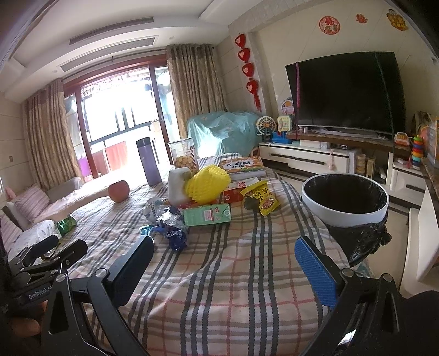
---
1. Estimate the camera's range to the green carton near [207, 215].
Roughly 30.4 cm.
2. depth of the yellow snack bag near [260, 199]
Approximately 31.1 cm.
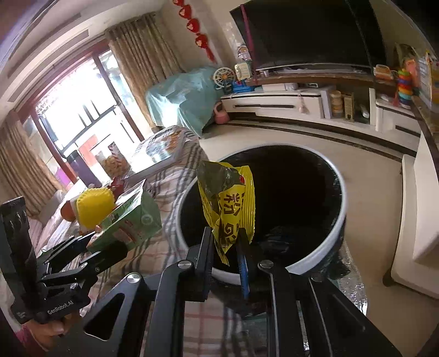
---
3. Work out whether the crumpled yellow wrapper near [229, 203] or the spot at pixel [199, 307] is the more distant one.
Probably the spot at pixel [199, 307].
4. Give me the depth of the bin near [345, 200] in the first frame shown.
34.3 cm.
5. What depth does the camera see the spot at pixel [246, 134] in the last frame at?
148.1 cm from the camera.
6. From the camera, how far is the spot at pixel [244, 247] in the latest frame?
Approximately 9.3 cm.
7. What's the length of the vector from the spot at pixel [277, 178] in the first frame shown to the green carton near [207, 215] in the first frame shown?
They're about 26.9 cm apart.
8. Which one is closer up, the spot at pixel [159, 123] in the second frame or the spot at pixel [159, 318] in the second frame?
the spot at pixel [159, 318] in the second frame
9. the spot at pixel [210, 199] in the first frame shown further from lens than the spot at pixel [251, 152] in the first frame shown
Nope.
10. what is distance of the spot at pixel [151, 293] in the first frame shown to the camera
The camera is 18.7 cm from the spot at pixel [151, 293] in the first frame shown.
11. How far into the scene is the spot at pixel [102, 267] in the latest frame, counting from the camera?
Roughly 10.7 cm from the viewpoint.
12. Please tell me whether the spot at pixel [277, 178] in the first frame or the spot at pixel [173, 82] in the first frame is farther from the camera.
I'd go with the spot at pixel [173, 82] in the first frame.
